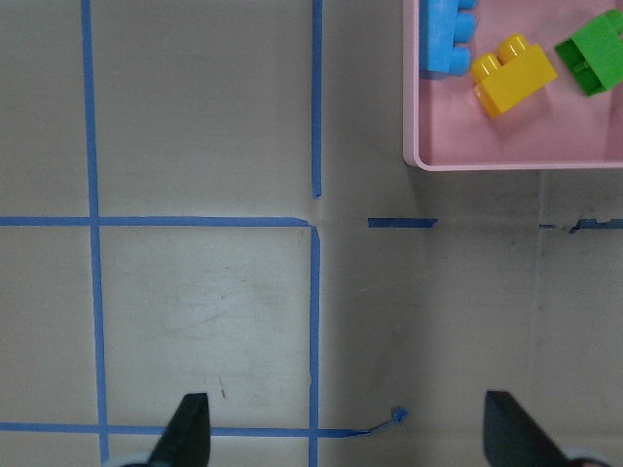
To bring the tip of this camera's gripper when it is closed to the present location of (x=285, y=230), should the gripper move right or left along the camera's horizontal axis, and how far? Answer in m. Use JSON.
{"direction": "left", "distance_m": 0.043}

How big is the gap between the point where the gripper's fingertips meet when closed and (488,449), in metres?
0.047

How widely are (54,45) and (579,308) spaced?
0.623 m

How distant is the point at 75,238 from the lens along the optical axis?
490mm

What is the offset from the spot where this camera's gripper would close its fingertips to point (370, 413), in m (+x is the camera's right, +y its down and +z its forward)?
(0.051, 0.143, 0.346)

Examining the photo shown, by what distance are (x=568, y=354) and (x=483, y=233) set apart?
0.167 metres

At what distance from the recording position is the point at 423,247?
1.588 ft

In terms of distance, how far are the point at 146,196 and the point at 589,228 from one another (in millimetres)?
473

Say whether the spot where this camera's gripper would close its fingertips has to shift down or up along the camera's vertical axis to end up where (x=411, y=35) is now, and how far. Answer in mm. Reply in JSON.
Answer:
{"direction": "up", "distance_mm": 226}

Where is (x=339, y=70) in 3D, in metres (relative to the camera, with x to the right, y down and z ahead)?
(0.026, -0.170, 0.465)

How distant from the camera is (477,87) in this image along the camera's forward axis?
444 millimetres

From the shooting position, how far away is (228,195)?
482mm

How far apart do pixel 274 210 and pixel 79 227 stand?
21.2 cm

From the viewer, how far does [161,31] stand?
18.29 inches

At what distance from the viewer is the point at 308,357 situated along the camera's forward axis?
50.0cm

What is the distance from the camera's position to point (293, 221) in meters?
0.483

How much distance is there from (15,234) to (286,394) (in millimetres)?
345

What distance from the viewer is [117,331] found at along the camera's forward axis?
501 mm

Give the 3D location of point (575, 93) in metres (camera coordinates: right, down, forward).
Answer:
(0.269, -0.145, 0.462)

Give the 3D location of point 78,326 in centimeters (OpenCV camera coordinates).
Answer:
(-26.2, 10.1, 50.1)

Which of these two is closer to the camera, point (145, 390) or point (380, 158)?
point (380, 158)

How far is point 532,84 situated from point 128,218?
431mm

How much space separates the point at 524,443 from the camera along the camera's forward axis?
117mm
